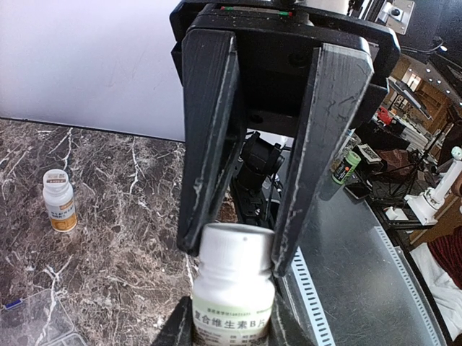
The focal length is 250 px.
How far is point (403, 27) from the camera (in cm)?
49.6
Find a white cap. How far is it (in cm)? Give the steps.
Location: (240, 248)
Edge pixels: (200, 242), (270, 253)
Size in pixels = √((270 − 200)² + (253 − 242)²) = 71 px
Actual size ≈ 2.2 cm
Depth = focal length × actual size ÷ size in pixels = 250 × 2.2 ÷ 71 = 7.7 cm
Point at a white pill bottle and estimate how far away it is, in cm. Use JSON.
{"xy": [233, 290], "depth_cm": 6.9}
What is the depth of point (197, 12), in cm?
9.5
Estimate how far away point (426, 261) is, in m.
0.725
